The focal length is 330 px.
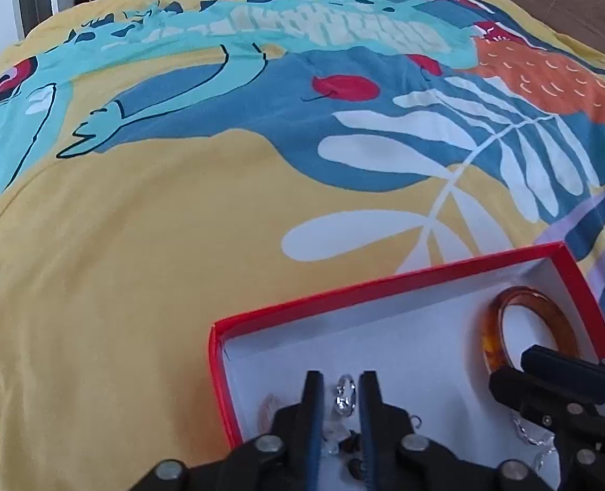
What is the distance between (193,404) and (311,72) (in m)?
0.296

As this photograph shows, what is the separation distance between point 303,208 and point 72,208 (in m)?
0.155

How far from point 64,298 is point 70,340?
26 millimetres

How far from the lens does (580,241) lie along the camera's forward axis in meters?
0.207

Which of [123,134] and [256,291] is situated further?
[123,134]

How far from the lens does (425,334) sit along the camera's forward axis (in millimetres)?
152

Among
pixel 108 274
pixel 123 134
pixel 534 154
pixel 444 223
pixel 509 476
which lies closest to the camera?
pixel 509 476

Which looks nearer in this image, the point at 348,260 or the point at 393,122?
the point at 348,260

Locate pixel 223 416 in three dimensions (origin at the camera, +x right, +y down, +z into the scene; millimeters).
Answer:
(-27, 53, 93)

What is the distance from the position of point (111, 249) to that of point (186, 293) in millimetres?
58

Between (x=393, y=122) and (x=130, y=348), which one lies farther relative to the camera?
(x=393, y=122)

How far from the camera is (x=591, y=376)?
95 millimetres

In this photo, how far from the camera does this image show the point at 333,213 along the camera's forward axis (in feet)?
0.614

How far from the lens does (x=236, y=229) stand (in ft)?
0.575

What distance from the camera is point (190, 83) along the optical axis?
0.868 ft

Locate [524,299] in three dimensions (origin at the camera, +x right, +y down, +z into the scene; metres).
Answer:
(0.136, 0.029, 0.166)

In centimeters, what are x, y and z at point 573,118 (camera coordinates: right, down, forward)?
(33.6, -18.5, 29.2)

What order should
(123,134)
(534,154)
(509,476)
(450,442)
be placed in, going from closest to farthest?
(509,476) < (450,442) < (123,134) < (534,154)

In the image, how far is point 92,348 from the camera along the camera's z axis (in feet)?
0.439

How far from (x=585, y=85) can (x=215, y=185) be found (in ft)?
1.633

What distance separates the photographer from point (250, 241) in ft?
0.563

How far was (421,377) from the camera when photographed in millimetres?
140

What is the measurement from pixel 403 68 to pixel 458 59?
0.150m
